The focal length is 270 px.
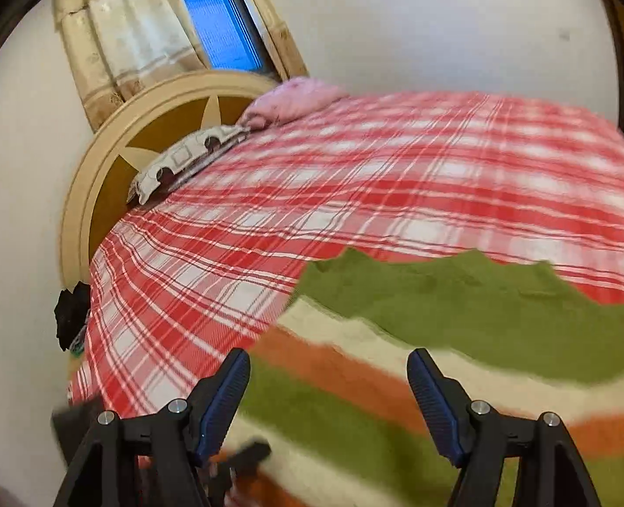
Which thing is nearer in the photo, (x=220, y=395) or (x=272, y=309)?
(x=220, y=395)

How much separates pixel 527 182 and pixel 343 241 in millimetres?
318

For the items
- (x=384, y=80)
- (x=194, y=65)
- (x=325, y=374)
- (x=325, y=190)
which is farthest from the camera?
(x=384, y=80)

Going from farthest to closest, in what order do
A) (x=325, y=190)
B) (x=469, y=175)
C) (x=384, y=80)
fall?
(x=384, y=80)
(x=325, y=190)
(x=469, y=175)

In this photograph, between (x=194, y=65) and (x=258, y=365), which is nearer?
(x=258, y=365)

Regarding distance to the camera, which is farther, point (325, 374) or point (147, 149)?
point (147, 149)

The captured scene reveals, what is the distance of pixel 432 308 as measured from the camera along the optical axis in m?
0.22

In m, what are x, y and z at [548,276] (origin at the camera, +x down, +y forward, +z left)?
(0.015, 0.189, -0.231)

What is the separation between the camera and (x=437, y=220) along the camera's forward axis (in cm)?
32.4

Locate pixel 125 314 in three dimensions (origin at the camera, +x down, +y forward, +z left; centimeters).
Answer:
(10.5, 41.2, 35.7)

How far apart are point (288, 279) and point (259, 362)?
4.67 inches

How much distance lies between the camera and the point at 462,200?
1.095ft

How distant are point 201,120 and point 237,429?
1573 mm

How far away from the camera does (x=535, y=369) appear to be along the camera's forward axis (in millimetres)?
139

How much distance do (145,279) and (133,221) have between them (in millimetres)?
624

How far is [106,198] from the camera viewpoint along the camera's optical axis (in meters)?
1.04

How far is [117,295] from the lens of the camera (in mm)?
496

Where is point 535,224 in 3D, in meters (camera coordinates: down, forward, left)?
(-0.046, 0.255, -0.281)

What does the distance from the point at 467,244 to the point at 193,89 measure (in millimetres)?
1584

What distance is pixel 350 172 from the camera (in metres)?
0.52

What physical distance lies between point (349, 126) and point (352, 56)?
55.58 inches

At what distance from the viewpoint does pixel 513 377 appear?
0.477 ft

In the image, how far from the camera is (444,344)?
0.19 m
